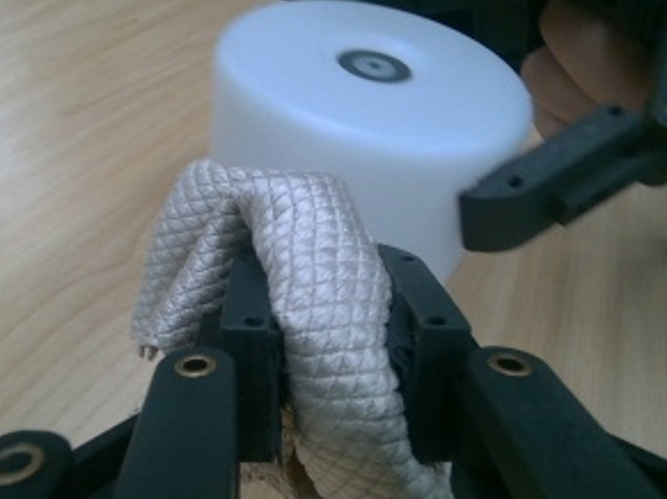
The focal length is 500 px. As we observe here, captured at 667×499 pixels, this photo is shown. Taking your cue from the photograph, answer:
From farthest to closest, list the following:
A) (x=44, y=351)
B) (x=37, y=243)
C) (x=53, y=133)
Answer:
(x=53, y=133) → (x=37, y=243) → (x=44, y=351)

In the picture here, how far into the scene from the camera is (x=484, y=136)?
0.109 m

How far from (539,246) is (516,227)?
0.603 ft

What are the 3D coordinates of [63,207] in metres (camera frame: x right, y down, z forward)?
(-0.133, -0.021, 0.231)

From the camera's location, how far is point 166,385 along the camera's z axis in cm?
6.4

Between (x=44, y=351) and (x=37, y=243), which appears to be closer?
(x=44, y=351)

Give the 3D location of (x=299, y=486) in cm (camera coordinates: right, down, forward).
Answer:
(-0.7, 4.5, 9.2)

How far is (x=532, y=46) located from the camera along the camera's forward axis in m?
0.175

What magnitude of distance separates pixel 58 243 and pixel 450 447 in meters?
0.201

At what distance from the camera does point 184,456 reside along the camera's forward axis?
0.053 meters

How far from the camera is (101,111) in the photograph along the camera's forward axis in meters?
0.293

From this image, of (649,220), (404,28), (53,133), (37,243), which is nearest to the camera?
(404,28)

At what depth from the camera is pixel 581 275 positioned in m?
0.283

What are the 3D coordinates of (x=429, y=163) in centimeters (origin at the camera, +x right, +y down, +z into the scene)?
(1.7, -1.6, 9.4)

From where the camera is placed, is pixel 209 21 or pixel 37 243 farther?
pixel 209 21

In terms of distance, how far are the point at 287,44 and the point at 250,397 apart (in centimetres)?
7.8

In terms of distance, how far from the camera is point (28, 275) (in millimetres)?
200

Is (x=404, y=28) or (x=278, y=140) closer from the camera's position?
(x=278, y=140)

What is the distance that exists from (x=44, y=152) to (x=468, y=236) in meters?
0.236

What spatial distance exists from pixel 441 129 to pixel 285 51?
38 millimetres

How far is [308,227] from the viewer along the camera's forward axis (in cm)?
8.4

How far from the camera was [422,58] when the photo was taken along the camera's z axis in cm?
12.4

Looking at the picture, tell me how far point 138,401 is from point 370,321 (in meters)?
0.130
